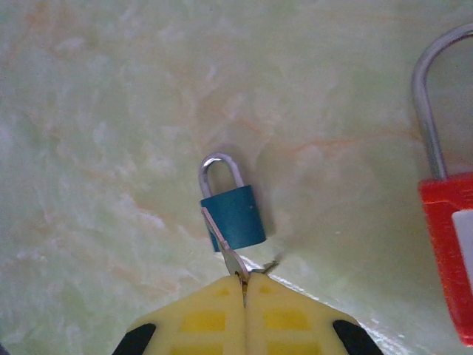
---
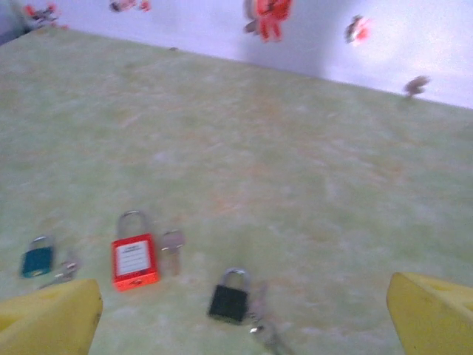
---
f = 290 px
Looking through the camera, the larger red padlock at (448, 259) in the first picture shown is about 7.8 centimetres away.
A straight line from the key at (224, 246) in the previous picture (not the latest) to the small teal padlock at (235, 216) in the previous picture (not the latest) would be 1.6 centimetres long.
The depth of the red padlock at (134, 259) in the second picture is 27.2 centimetres.
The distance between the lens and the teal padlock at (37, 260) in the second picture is 27.7 centimetres.
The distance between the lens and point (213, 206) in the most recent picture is 34.4 centimetres.
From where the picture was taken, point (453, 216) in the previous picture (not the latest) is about 7.6 centimetres away.
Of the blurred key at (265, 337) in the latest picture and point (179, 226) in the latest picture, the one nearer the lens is the blurred key at (265, 337) in the latest picture.
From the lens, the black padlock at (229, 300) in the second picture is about 25.9 centimetres away.
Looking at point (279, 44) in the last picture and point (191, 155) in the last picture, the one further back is point (279, 44) in the last picture.
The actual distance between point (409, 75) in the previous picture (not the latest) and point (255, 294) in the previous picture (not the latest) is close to 8.6 centimetres.
